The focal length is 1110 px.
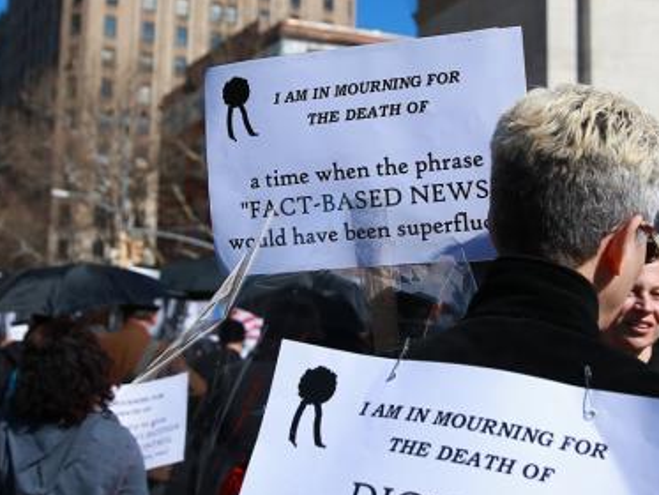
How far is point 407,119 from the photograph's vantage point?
8.43ft

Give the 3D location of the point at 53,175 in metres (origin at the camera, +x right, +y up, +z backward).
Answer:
(-9.51, 2.51, -38.72)

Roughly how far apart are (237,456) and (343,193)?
67cm

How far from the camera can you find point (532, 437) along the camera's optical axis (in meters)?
1.44

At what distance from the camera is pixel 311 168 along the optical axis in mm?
2725

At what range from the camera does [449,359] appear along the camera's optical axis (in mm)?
1554

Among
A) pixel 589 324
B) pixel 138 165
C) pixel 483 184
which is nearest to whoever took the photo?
pixel 589 324

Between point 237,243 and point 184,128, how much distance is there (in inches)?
1547

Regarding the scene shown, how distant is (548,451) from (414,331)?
1.23 meters

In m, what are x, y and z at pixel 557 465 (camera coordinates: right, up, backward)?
(0.29, -0.28, -1.41)

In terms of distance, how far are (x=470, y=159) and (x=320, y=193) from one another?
0.40 metres

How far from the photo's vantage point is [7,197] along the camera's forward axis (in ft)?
145

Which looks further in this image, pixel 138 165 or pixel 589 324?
pixel 138 165

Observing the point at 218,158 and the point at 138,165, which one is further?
the point at 138,165

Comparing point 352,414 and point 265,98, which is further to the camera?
point 265,98

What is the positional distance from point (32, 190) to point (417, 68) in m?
41.7

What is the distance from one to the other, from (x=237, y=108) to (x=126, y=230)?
102ft

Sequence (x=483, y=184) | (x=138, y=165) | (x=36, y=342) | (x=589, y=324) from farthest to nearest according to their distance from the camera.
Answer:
(x=138, y=165)
(x=36, y=342)
(x=483, y=184)
(x=589, y=324)

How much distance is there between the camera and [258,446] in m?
1.64

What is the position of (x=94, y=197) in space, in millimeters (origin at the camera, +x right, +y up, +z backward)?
(-7443, 1627, -35528)

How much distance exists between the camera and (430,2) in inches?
808

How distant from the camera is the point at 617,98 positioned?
1.71m

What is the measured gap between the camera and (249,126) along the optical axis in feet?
9.21
